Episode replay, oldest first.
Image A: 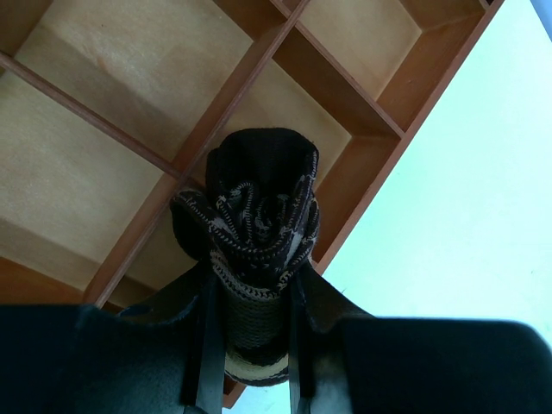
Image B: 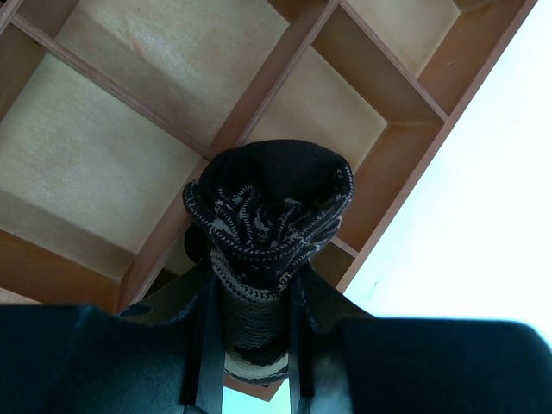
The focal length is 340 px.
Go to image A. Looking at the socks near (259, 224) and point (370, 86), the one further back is point (370, 86).
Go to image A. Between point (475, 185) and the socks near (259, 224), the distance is 24.4 centimetres.
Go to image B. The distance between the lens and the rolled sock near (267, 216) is 10.8 centimetres.
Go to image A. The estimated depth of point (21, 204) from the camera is 16.4 centimetres.
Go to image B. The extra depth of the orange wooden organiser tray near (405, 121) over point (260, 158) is 8.3 centimetres.
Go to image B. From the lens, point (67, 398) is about 2.9 centimetres away.
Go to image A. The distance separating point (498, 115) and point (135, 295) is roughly 30.1 centimetres.
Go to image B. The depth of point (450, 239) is 26.1 centimetres.
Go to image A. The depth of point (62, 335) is 3.2 centimetres.
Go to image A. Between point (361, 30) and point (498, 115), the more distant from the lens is point (498, 115).
